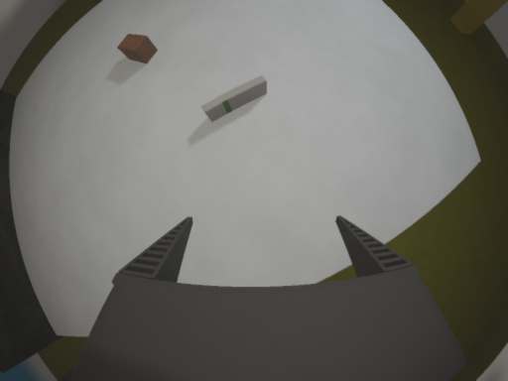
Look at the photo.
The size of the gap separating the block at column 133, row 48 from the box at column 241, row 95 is 13.6 cm.
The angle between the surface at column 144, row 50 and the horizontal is 90 degrees.
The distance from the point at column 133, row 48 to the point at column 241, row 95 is 16.5 cm.
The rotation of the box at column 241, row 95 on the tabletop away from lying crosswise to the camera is 29 degrees.
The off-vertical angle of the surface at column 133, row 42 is 89 degrees.
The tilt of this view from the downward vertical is 4 degrees.
